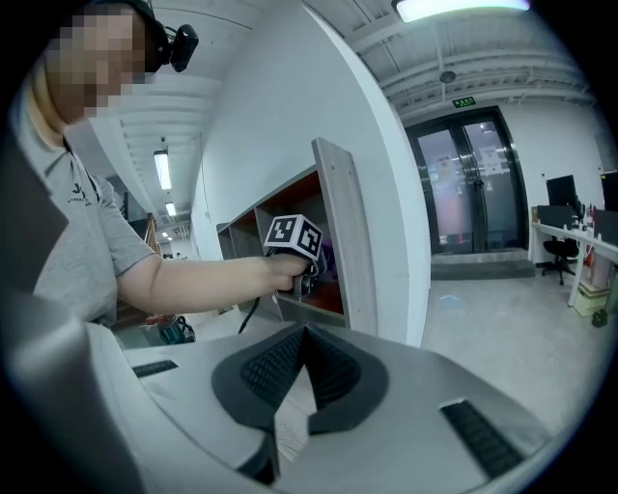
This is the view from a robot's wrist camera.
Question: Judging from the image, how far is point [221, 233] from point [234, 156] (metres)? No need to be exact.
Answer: 0.49 metres

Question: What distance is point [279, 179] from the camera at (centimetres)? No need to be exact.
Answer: 50 centimetres

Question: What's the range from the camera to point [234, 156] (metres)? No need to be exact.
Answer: 0.76 metres

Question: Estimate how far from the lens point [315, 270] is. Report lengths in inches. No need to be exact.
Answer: 11 inches

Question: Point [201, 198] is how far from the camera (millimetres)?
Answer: 1788 millimetres

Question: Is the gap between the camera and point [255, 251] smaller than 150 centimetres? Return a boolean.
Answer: true

